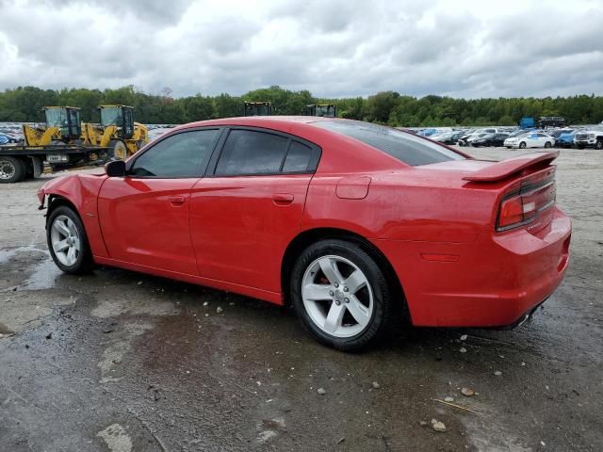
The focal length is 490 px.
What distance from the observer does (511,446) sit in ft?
7.44

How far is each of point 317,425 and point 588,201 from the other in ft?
28.5

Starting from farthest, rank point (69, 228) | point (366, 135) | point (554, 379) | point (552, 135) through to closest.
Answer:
1. point (552, 135)
2. point (69, 228)
3. point (366, 135)
4. point (554, 379)

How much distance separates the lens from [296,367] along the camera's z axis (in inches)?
119

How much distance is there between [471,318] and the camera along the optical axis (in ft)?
8.98

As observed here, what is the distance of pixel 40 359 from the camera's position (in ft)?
10.5

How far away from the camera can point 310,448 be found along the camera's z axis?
229cm

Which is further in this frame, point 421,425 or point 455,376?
point 455,376

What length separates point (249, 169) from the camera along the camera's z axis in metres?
3.57

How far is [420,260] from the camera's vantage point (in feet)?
9.09

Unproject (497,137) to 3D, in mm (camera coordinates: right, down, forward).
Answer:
(18619, -8350, 46812)

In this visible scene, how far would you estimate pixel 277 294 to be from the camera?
344 centimetres

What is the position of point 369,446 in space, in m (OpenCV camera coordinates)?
(0.32, 1.03, 2.29)

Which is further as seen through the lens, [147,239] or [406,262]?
[147,239]

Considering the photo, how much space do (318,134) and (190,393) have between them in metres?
1.82

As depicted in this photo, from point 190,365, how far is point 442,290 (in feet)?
5.25

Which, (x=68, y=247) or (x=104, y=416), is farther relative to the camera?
(x=68, y=247)

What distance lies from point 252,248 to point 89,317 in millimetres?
1523

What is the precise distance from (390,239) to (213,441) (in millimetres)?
1412

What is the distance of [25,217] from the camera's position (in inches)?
344

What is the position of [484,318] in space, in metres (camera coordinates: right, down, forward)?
(1.00, 0.51, 2.71)

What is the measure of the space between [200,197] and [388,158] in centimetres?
143

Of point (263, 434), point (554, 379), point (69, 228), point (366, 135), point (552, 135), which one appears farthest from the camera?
point (552, 135)
